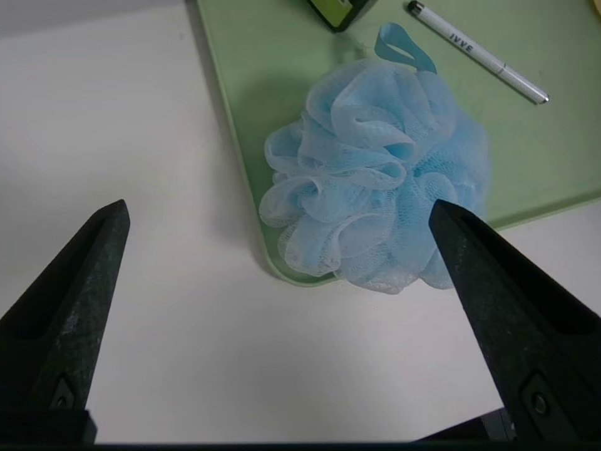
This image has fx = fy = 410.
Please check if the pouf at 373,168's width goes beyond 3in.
yes
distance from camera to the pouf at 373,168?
203mm
